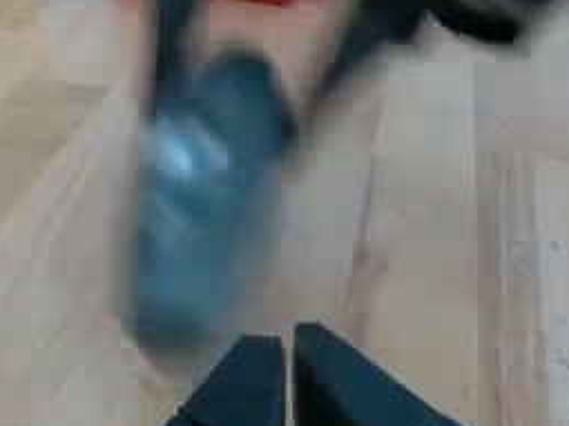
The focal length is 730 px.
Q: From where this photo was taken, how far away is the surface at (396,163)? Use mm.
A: 337 mm.
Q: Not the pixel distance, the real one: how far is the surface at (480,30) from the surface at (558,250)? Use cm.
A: 10.3 cm.
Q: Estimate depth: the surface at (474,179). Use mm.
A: 333 mm.
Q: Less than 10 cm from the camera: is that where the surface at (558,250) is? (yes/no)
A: No.
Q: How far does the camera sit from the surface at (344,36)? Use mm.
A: 235 mm.
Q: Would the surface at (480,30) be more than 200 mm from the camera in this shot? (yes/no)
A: Yes.
